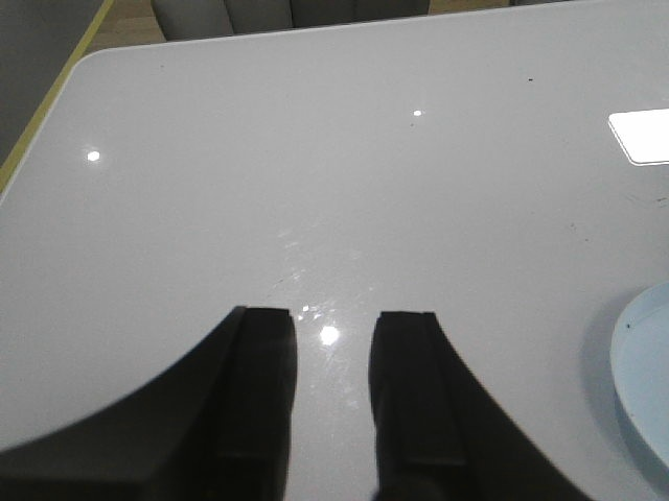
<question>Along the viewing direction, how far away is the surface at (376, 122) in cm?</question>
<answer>60.8 centimeters</answer>
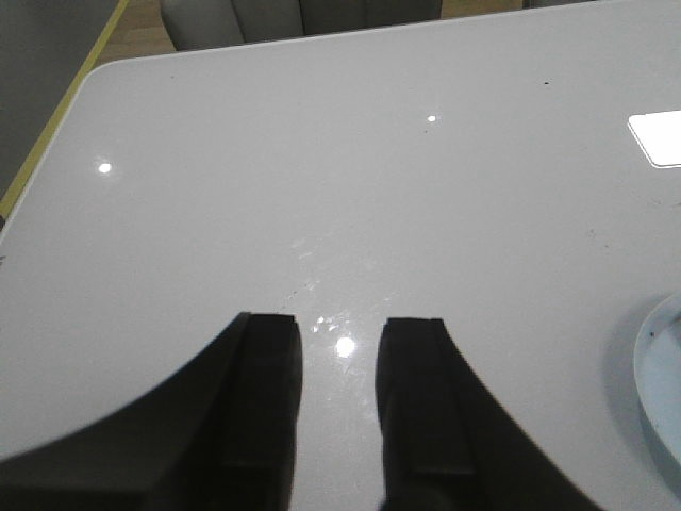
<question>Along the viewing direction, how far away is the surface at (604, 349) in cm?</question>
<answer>40.1 centimeters</answer>
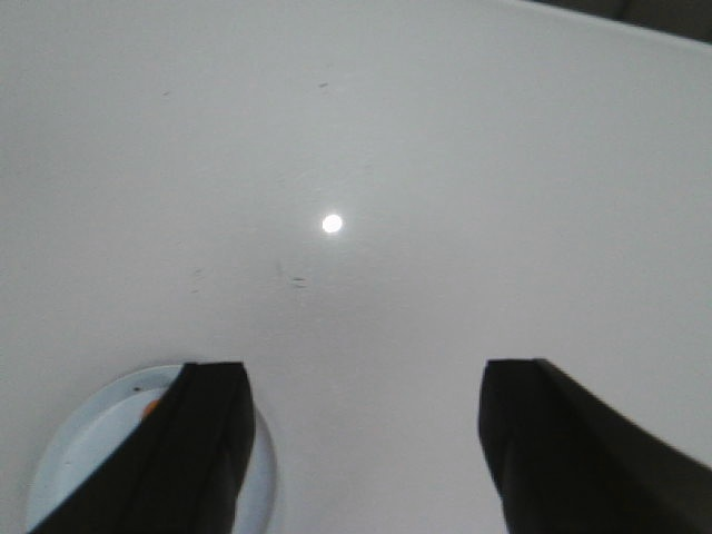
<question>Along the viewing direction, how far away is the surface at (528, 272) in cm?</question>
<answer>48.8 centimeters</answer>
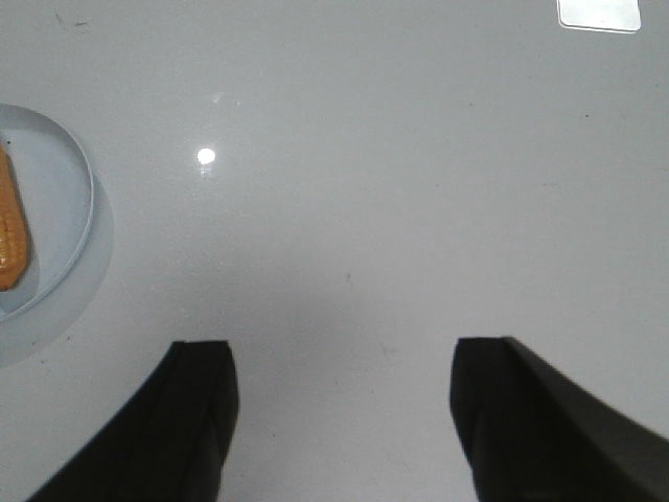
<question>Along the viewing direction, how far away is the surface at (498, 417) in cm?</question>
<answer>9.0 centimeters</answer>
